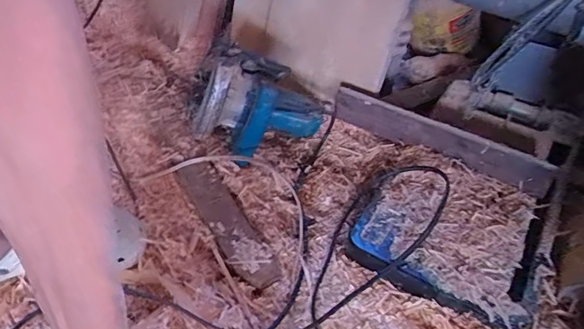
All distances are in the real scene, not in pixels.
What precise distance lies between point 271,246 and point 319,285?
8.9cm

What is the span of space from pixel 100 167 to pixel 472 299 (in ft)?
1.544

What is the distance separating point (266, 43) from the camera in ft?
2.974

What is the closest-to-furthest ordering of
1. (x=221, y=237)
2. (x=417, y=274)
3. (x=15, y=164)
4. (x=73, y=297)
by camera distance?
(x=15, y=164)
(x=73, y=297)
(x=417, y=274)
(x=221, y=237)

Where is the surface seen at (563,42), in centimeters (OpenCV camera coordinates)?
(39.0, -17.4, 64.7)

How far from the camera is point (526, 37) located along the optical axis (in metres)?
0.715

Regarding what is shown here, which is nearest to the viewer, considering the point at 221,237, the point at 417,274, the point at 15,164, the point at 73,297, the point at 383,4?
the point at 15,164

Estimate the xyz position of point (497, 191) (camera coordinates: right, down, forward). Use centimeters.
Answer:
(31.4, 4.1, 68.9)

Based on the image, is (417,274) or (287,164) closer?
(417,274)

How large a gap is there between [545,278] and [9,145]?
0.608m

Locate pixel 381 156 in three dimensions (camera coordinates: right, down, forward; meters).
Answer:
(0.154, -0.013, 0.778)

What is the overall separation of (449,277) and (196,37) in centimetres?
71.6

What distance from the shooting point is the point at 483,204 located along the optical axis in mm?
658

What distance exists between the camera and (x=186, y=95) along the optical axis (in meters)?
0.877

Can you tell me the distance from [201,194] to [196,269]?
142mm

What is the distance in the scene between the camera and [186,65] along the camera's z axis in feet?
3.262

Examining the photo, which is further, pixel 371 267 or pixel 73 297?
pixel 371 267

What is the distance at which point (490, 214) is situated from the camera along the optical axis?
2.123 ft

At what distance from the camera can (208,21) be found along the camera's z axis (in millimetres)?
971

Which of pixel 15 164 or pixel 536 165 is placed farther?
pixel 536 165

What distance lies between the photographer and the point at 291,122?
0.787 meters

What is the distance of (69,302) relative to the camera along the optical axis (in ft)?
0.909

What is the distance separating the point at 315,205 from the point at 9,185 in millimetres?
514
